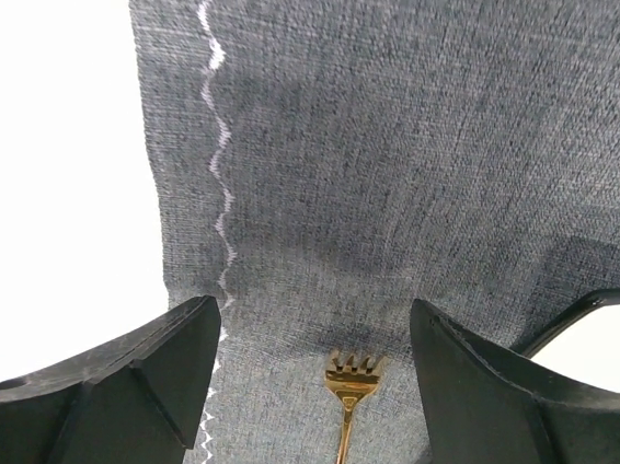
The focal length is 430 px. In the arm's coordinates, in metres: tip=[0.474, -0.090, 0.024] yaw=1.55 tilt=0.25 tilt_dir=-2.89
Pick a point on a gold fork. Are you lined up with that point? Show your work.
Gold fork: pixel (348, 430)
Going straight down, the gripper lands at: (314, 292)
Offset right in the picture ~ 0.015 m
Offset up in the picture ~ -0.094 m
Picture right, in the arm's axes = (cos(yaw), sin(yaw)) = (cos(1.55), sin(1.55)) = (0.021, 1.000)
Picture up, in the arm's axes = (-sin(yaw), cos(yaw)) = (-1.000, 0.021)
Move = offset right * picture right + offset up * picture up = 0.015 * (0.021, 1.000) + (-0.094) * (-1.000, 0.021) = (0.094, 0.013) m
New position = tip + move = (0.474, -0.090) + (0.094, 0.013) = (0.568, -0.077) m
Length of the move = sqrt(0.094**2 + 0.013**2) = 0.095 m
Lined up (within 0.02 m)? 0.095 >= 0.02, so no
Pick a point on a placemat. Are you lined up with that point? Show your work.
Placemat: pixel (409, 155)
Going straight down, the gripper lands at: (314, 292)
Offset right in the picture ~ 0.027 m
Offset up in the picture ~ 0.055 m
Picture right, in the arm's axes = (cos(yaw), sin(yaw)) = (cos(1.55), sin(1.55)) = (0.021, 1.000)
Picture up, in the arm's axes = (-sin(yaw), cos(yaw)) = (-1.000, 0.021)
Move = offset right * picture right + offset up * picture up = 0.027 * (0.021, 1.000) + 0.055 * (-1.000, 0.021) = (-0.054, 0.028) m
New position = tip + move = (0.474, -0.090) + (-0.054, 0.028) = (0.420, -0.062) m
Length of the move = sqrt((-0.054)**2 + 0.028**2) = 0.061 m
Lined up (within 0.02 m)? 0.061 >= 0.02, so no
